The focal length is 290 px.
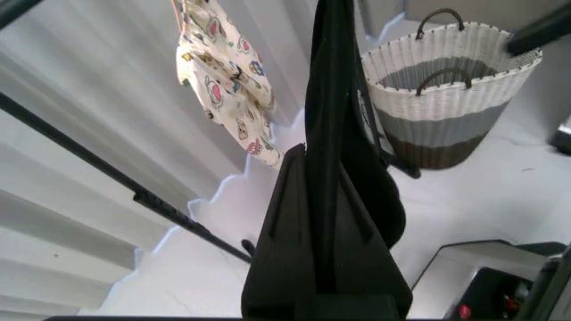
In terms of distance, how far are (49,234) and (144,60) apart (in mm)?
716

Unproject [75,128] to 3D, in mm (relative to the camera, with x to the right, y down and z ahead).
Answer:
(-694, -111, 959)

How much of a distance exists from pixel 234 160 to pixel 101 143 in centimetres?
56.0

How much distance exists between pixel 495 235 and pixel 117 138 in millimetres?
1388

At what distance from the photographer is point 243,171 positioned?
148.6cm

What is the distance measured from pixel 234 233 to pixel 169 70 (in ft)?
2.505

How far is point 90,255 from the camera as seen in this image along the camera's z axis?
3.820 feet

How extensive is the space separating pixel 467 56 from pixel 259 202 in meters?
1.048

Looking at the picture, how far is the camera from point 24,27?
30.24 inches

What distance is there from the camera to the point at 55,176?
960mm

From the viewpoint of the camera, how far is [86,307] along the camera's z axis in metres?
1.218

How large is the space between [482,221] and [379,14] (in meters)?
1.100

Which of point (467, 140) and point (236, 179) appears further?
point (236, 179)

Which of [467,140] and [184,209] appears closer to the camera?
[467,140]

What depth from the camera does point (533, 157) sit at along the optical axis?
1.091 metres

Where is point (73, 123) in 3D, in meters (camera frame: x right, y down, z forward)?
(-0.695, -0.128, 0.952)

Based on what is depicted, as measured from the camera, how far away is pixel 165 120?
1.114 metres

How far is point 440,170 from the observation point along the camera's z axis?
3.914 ft

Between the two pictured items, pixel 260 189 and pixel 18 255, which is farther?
pixel 260 189

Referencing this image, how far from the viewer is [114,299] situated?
136.6cm

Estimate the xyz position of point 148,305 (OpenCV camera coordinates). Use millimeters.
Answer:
(-611, 648, 1304)
